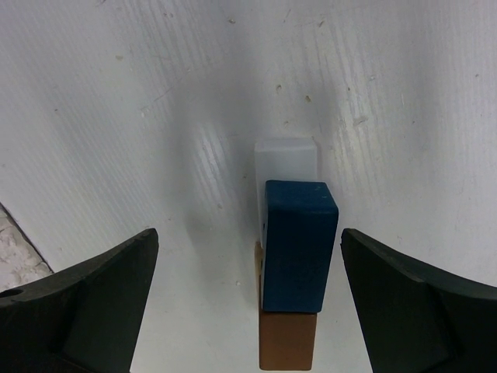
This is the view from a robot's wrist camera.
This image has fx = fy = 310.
(1) State whether the dark blue block at [300, 221] appears left or right of the gripper.
Solution: Right.
(2) I want to know how far the dark blue block at [300, 221] is from the camera. Report lengths in cm.
Solution: 12.5 centimetres.
(3) my fingertips and the brown block at [287, 334], less than 10 centimetres apart? Answer yes or no.
Solution: Yes.
